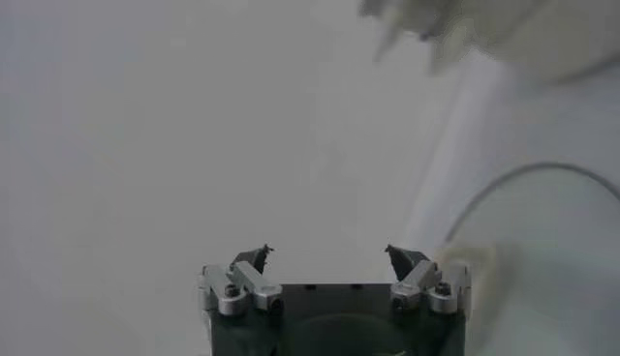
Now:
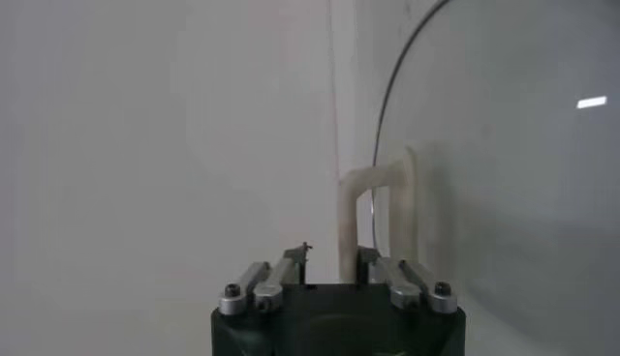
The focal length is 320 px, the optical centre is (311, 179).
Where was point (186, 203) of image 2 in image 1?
[283, 183]
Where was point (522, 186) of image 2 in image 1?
[554, 295]
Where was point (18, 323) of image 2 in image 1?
[138, 219]
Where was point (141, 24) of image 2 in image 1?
[305, 37]
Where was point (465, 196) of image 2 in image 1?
[514, 283]
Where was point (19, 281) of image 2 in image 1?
[150, 190]
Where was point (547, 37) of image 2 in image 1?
[605, 225]
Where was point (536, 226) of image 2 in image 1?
[552, 321]
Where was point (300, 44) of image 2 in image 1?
[419, 95]
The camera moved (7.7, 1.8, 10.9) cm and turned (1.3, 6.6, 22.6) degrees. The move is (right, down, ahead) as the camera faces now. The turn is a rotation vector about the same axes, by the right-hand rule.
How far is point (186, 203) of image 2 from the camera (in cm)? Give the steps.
In image 1: (283, 183)
Lens distortion: small
With the camera's turn undone = (283, 183) rotated by (-1.3, -6.6, -22.6) degrees = (251, 208)
Shift in x = 251 - 186 = 65 px
Pixels from centre = 251 - 311 = -60 px
Depth = (focal length · move right - pixels from centre · move ahead) / shift = (320 · 7.7 - (-60) · 10.9) / 65 = (2464 - (-654)) / 65 = 3118 / 65 = 48.0 cm
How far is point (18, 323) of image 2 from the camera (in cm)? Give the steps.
In image 1: (138, 219)
Lens distortion: small
With the camera's turn undone = (138, 219) rotated by (-1.3, -6.6, -22.6) degrees = (120, 305)
Shift in x = 120 - 18 = 102 px
Pixels from centre = 120 - 311 = -191 px
Depth = (focal length · move right - pixels from centre · move ahead) / shift = (320 · 7.7 - (-191) · 10.9) / 102 = (2464 - (-2081.9)) / 102 = 4545.9 / 102 = 44.6 cm
